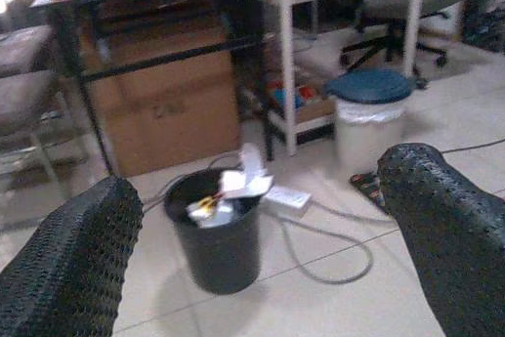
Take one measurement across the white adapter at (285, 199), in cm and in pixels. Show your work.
True size ≈ 9.0 cm
Edge pixels: (282, 214), (289, 188)
Size in pixels = sqrt((289 - 282)^2 + (214 - 188)^2) = 27 px
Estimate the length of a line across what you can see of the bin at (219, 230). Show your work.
True size ≈ 20.0 cm
Edge pixels: (181, 246), (258, 214)
Size in pixels = sqrt((258 - 181)^2 + (246 - 214)^2) = 83 px
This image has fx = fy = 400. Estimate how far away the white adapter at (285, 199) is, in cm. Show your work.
Distance from the camera = focal length * true size / size in pixels = 400 * 9.0 / 27 = 133.3 cm
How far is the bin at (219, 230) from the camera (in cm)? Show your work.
Distance from the camera = focal length * true size / size in pixels = 400 * 20.0 / 83 = 96.4 cm
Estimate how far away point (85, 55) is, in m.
1.29
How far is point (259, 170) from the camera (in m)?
1.02
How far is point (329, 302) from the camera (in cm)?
98.4
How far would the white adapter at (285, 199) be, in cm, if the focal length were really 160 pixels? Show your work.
Distance from the camera = focal length * true size / size in pixels = 160 * 9.0 / 27 = 53.3 cm
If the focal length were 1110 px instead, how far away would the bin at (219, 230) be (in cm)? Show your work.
Distance from the camera = focal length * true size / size in pixels = 1110 * 20.0 / 83 = 267.5 cm
